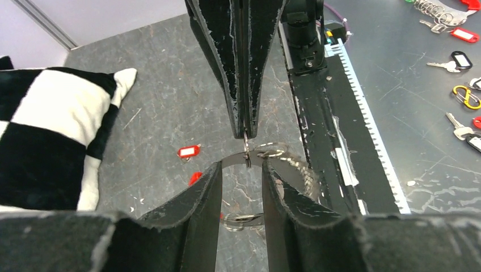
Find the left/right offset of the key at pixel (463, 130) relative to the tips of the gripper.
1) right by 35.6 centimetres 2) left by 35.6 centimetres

1

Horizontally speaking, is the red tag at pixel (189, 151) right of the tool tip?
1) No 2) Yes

1

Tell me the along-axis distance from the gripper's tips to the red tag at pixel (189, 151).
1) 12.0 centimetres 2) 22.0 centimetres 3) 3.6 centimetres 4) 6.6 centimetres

2

